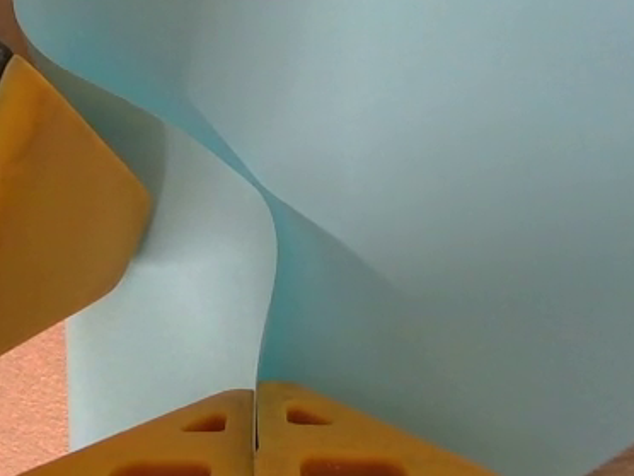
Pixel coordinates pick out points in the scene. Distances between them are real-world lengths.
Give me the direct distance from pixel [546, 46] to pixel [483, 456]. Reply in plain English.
Approximately 2.0 inches.
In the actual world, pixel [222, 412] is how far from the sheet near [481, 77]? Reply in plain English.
I'd say 2.0 inches.
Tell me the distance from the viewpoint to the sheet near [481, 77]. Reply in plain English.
That's 3.1 inches.
